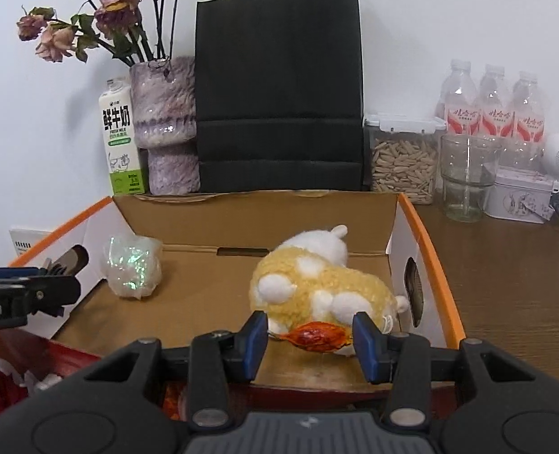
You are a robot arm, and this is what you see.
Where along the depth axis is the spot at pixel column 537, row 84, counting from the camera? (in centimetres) 38.7 cm
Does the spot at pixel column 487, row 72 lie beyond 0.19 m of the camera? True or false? true
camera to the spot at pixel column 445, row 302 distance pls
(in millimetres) 150 mm
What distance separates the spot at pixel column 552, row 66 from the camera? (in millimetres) 381 mm
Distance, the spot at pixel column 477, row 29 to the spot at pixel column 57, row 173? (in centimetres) 102.4 cm
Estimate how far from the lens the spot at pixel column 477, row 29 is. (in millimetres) 405 mm
